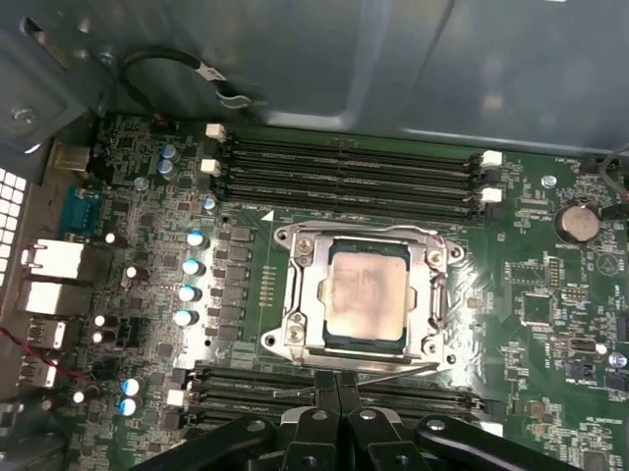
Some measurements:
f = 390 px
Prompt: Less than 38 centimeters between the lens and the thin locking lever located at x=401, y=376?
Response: yes

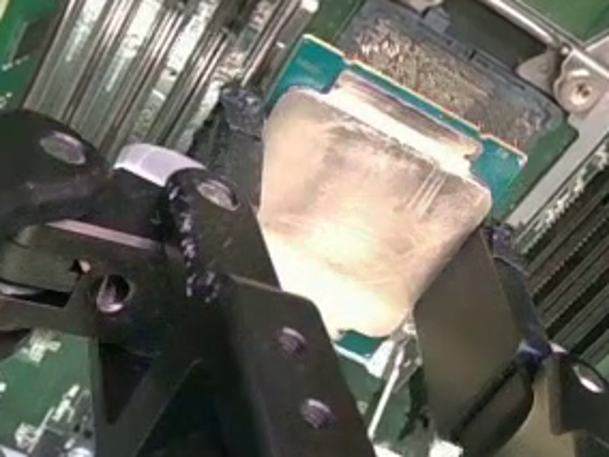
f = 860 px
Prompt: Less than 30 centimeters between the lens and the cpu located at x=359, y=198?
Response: yes

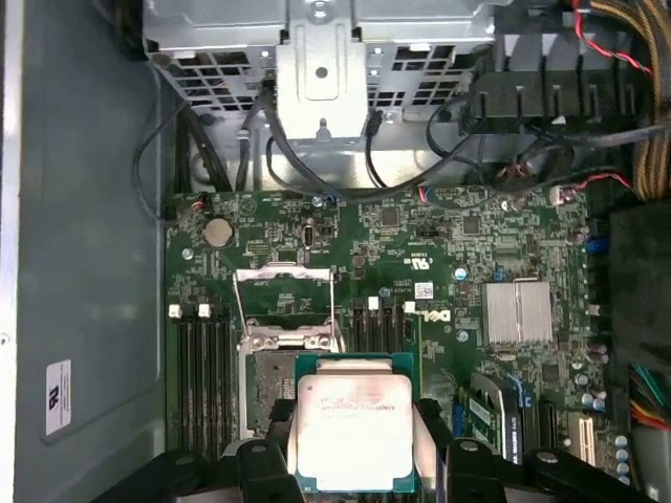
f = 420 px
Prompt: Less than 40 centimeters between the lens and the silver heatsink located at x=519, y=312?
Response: yes

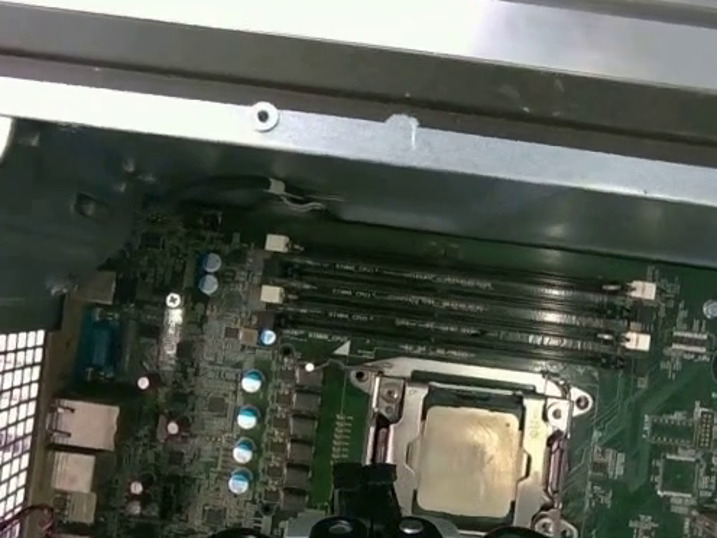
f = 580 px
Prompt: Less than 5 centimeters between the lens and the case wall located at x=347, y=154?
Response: no

